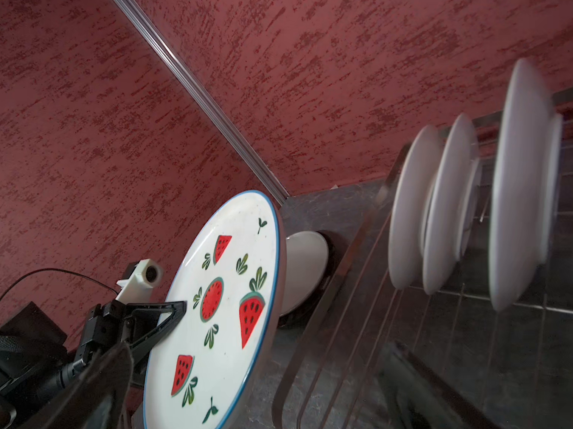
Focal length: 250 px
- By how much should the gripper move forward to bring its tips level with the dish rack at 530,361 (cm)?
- 8.8 cm
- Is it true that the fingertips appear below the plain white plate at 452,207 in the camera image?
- yep
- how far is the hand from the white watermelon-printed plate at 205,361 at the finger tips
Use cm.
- 13.0 cm
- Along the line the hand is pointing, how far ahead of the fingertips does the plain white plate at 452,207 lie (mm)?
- 135 mm
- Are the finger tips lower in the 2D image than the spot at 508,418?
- nope
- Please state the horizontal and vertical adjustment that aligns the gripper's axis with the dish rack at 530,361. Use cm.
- 24.7 cm to the right, 12.3 cm down
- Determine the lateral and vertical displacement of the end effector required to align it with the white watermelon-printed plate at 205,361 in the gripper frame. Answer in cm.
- 3.9 cm to the left, 10.2 cm down
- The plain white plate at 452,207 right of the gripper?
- yep
